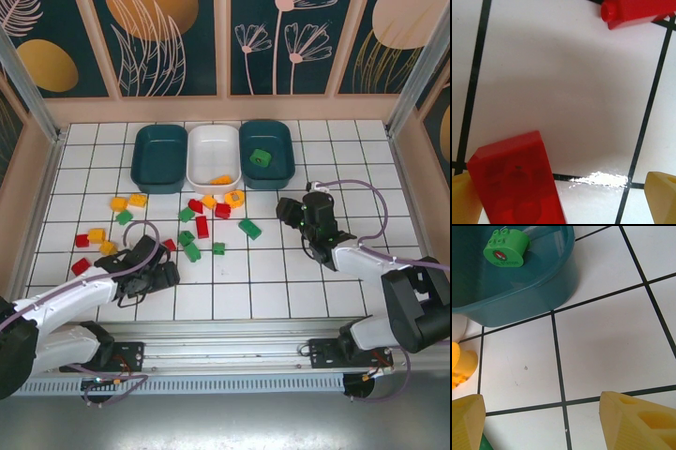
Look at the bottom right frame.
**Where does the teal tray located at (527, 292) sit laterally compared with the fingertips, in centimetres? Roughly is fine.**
left 1

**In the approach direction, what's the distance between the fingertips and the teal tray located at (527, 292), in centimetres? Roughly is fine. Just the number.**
11

